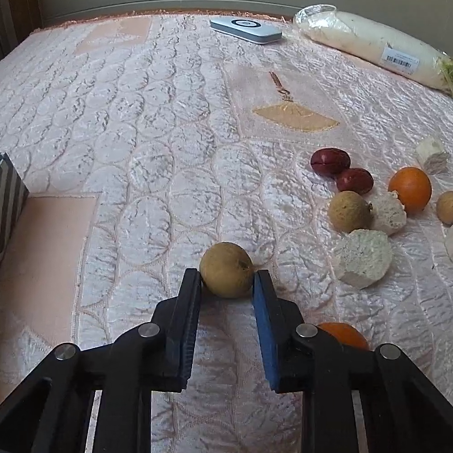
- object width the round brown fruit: 24 millimeters.
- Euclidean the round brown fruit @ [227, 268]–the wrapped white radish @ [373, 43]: 387 millimeters.
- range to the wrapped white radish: 300 millimeters.
